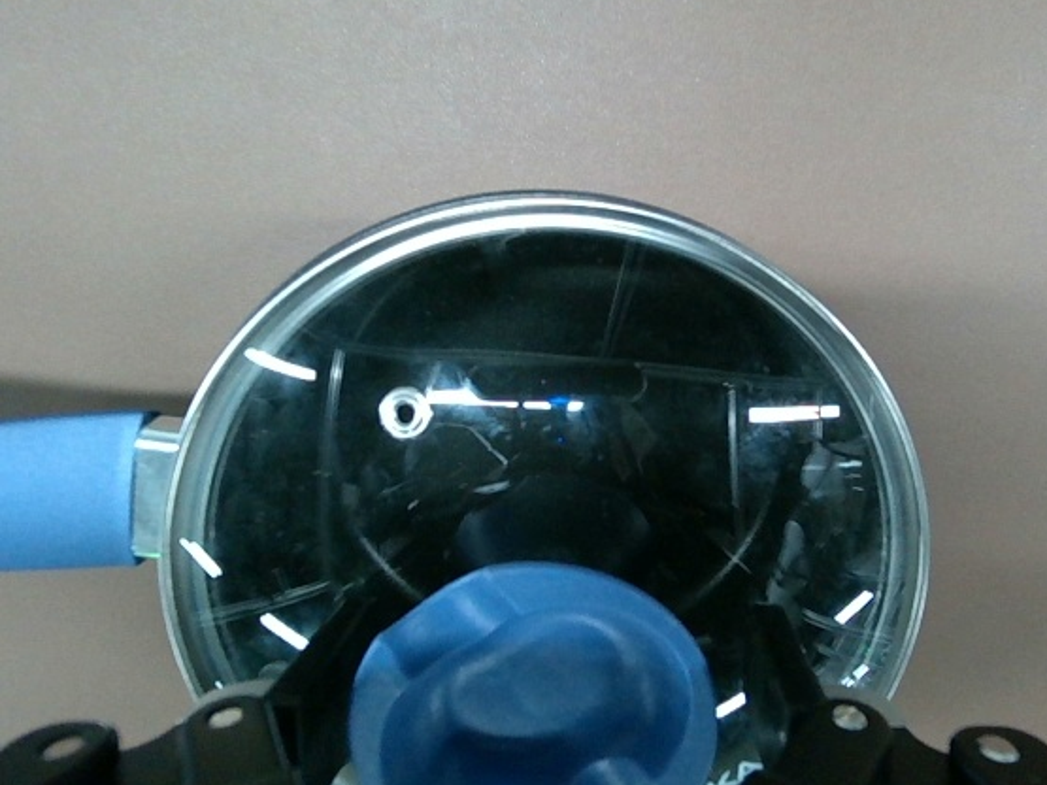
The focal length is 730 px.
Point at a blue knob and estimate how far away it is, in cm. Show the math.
Pixel: (534, 680)
Edges: (357, 678), (708, 678)
Size in pixels = 708 - 357 = 351 px
True size ~ 6.0 cm
Depth = focal length * true size / size in pixels = 730 * 6.0 / 351 = 12.5 cm
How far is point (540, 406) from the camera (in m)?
0.17
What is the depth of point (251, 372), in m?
0.16
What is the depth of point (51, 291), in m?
0.23
